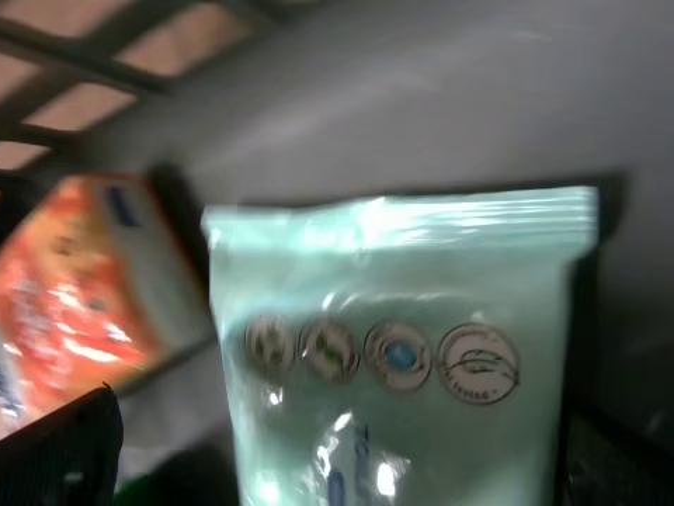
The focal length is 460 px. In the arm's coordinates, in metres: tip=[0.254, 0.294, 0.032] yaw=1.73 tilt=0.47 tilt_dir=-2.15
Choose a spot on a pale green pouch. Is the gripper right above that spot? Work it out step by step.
Pale green pouch: pixel (398, 338)
Going straight down, the gripper lands at: (335, 403)
Gap right in the picture: about 0.013 m
Gap up in the picture: about 0.016 m
Picture right, in the arm's axes = (cos(yaw), sin(yaw)) = (cos(1.73), sin(1.73)) = (-0.159, 0.987)
Picture up, in the arm's axes = (-sin(yaw), cos(yaw)) = (-0.987, -0.159)
Move = gap right * picture right + gap up * picture up = 0.013 * (-0.159, 0.987) + 0.016 * (-0.987, -0.159) = (-0.018, 0.010) m
Target = tip + move = (0.254, 0.294) + (-0.018, 0.010) = (0.236, 0.304) m
Length of the move = sqrt((-0.018)^2 + 0.010^2) = 0.021 m
Lined up (within 0.02 m)? 0.021 >= 0.02, so no
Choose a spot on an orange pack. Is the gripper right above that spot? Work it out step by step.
Orange pack: pixel (75, 294)
Going straight down, the gripper lands at: (335, 403)
Gap right in the picture: about -0.079 m
Gap up in the picture: about 0.016 m
Picture right, in the arm's axes = (cos(yaw), sin(yaw)) = (cos(1.73), sin(1.73)) = (-0.159, 0.987)
Picture up, in the arm's axes = (-sin(yaw), cos(yaw)) = (-0.987, -0.159)
Move = gap right * picture right + gap up * picture up = -0.079 * (-0.159, 0.987) + 0.016 * (-0.987, -0.159) = (-0.003, -0.081) m
Target = tip + move = (0.254, 0.294) + (-0.003, -0.081) = (0.251, 0.213) m
Length of the move = sqrt((-0.003)^2 + (-0.081)^2) = 0.081 m
Lined up (within 0.02 m)? 0.081 >= 0.02, so no
